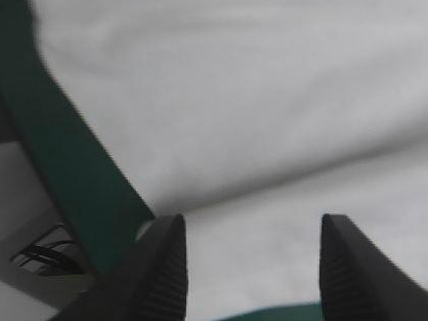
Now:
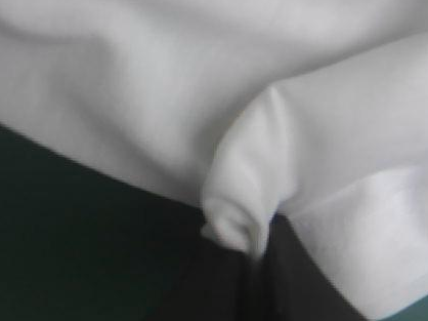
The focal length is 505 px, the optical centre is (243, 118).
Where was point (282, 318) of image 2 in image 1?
on the gripper
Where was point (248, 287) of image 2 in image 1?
on the gripper
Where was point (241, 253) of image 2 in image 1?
on the gripper
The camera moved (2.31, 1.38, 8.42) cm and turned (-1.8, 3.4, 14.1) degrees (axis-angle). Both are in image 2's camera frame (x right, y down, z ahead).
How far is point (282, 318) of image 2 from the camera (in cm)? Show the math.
Same point in image 1: it moves with the camera, so can't triangulate
Estimated depth: about 7.7 cm
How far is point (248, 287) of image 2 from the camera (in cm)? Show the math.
Same point in image 1: it moves with the camera, so can't triangulate
Estimated depth: about 10.6 cm
